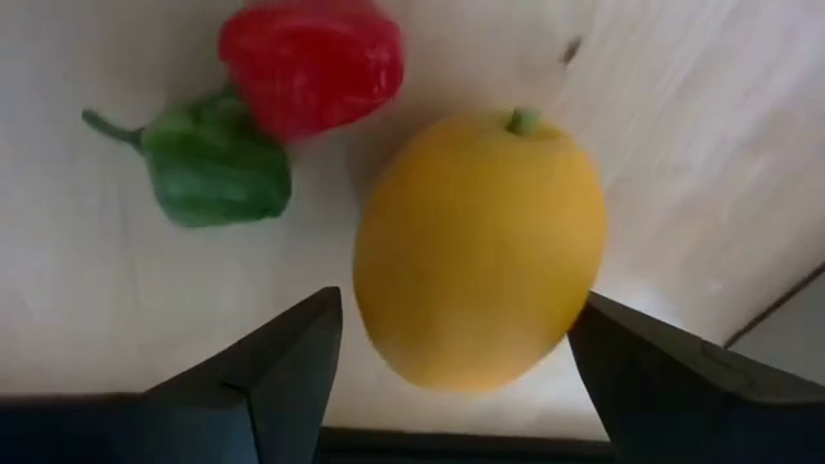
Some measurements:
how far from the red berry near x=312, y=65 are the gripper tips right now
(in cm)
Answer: ~6.6 cm.
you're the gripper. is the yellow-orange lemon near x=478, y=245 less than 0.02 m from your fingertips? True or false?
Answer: False.
